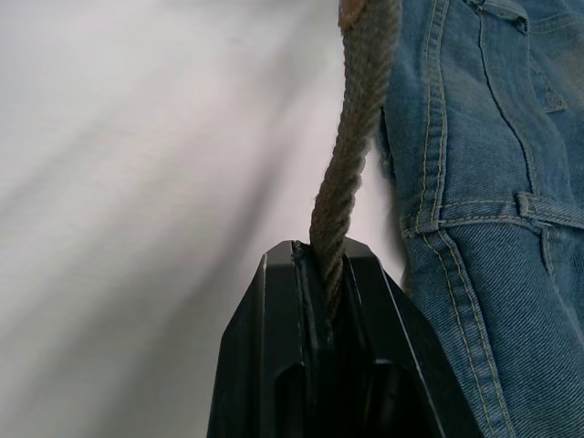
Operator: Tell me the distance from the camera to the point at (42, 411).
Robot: 12.2 centimeters
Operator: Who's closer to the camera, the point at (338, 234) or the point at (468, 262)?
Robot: the point at (338, 234)
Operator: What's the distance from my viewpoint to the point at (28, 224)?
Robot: 14.4 centimeters
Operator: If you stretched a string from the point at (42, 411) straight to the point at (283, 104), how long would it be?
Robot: 16.7 centimeters
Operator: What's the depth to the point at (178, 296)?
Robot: 14.6 centimeters
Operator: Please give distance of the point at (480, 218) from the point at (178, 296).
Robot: 13.8 centimeters
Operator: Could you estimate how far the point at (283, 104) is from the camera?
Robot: 19.1 centimeters
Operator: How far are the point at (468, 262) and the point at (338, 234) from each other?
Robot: 10.8 centimeters
